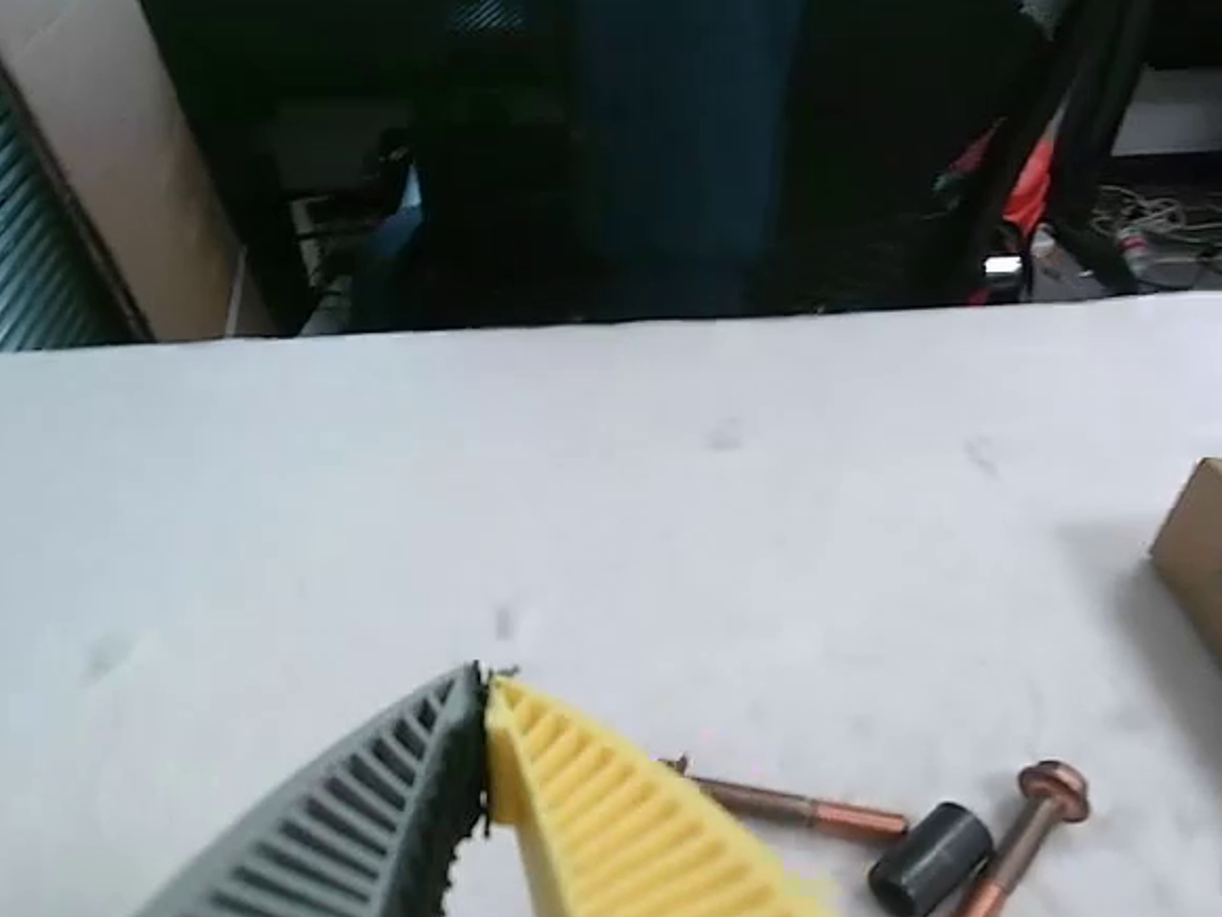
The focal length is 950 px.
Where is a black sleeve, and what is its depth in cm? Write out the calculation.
Location: (930, 861)
Edges: (882, 905), (979, 819)
Size in pixels = √((979 - 882)² + (905 - 819)²) = 130 px
Physical size ≈ 3.5 cm
Depth = focal length · physical size / size in pixels = 950 · 3.5 / 130 = 25.6 cm
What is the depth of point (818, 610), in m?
0.321
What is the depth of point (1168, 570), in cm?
32.1
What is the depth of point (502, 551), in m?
0.356
